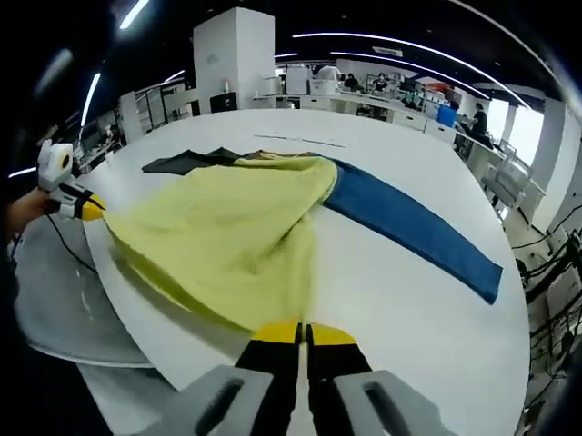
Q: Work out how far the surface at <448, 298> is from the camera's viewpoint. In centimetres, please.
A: 16.3 cm.
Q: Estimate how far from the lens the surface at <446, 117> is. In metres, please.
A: 1.492 m.
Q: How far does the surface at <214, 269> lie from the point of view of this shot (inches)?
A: 7.0 in.
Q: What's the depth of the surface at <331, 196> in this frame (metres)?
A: 0.287 m.
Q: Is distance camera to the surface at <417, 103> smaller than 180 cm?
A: No.
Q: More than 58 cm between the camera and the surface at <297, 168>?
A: No.
